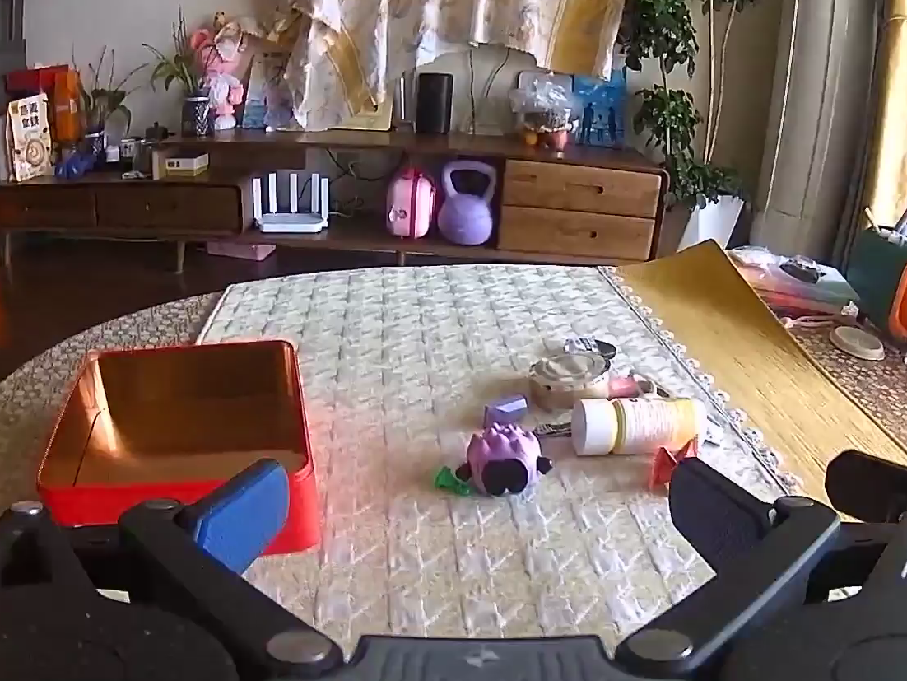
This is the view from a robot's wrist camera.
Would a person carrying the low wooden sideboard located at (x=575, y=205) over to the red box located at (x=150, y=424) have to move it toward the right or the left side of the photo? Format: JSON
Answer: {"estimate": "left"}
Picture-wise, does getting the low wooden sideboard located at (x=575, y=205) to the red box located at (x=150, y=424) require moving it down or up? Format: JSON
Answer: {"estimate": "down"}
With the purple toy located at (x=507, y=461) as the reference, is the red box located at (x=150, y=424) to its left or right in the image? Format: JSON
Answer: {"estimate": "left"}
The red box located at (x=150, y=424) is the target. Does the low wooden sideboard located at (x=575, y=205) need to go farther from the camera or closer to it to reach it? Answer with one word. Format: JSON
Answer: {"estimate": "closer"}
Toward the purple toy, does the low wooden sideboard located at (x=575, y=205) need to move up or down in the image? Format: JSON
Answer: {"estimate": "down"}
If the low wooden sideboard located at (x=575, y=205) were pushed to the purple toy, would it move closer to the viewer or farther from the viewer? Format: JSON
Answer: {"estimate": "closer"}
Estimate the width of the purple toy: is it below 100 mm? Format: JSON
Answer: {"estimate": true}
